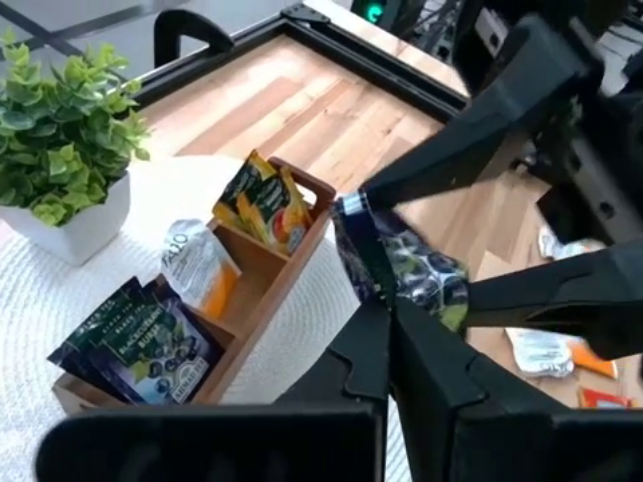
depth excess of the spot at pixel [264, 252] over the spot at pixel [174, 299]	0.06 m
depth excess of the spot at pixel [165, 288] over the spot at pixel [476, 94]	0.11 m
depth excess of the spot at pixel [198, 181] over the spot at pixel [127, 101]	0.15 m
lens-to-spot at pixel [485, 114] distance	0.14 m
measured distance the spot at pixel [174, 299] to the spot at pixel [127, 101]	0.13 m
